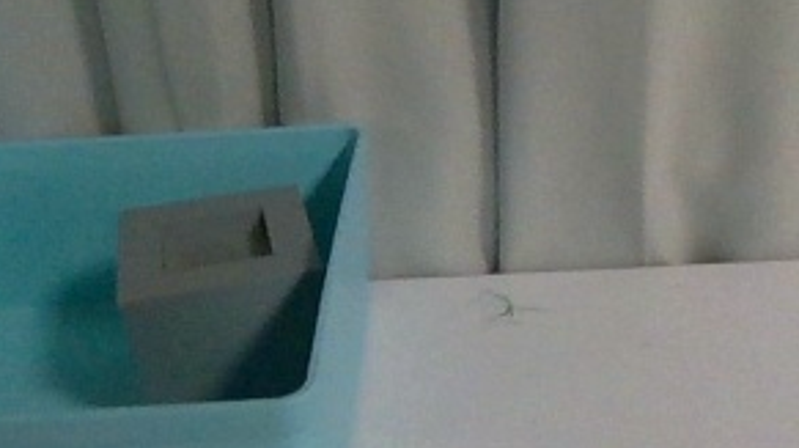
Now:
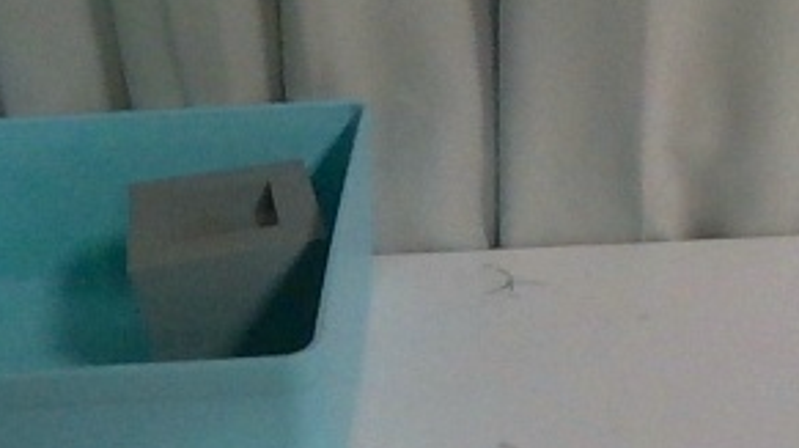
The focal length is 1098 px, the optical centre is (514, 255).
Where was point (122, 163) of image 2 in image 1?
[112, 188]
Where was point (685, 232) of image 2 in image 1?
[688, 256]
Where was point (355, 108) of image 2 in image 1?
[351, 132]
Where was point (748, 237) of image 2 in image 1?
[752, 262]
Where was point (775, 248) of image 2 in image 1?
[780, 273]
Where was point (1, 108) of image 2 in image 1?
out of view
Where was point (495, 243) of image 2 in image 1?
[494, 267]
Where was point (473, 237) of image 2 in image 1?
[472, 262]
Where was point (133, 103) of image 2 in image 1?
[123, 124]
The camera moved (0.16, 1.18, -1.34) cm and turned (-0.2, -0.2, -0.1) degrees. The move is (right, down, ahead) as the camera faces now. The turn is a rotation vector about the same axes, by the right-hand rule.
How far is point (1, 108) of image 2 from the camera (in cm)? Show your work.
Match in image 1: out of view, so can't triangulate
Depth by eye ≈ 60.6 cm
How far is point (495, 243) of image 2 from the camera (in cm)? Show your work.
Match in image 1: (494, 267)
Lens distortion: small
Without the rotation = (494, 267) rotated by (0.2, 0.2, 0.1) degrees = (498, 263)
Parallax in y = 263 - 243 = 20 px
Pixels from centre = 263 - 255 = 8 px
Depth = (focal length * move down - pixels from centre * move ahead) / parallax = (1098 * 1.18 - 8 * (-1.34)) / 20 = (1295.64 - (-10.72)) / 20 = 1306.36 / 20 = 65.3 cm
